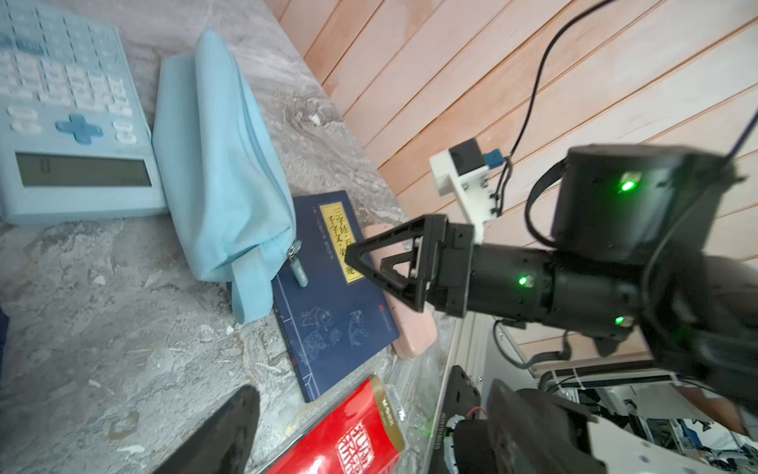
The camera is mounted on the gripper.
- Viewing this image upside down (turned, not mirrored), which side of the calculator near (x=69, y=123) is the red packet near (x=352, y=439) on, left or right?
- Left.
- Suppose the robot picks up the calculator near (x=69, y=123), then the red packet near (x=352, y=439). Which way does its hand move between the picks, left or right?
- Right.
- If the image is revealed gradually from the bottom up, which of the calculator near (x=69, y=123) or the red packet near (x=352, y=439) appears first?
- The red packet.
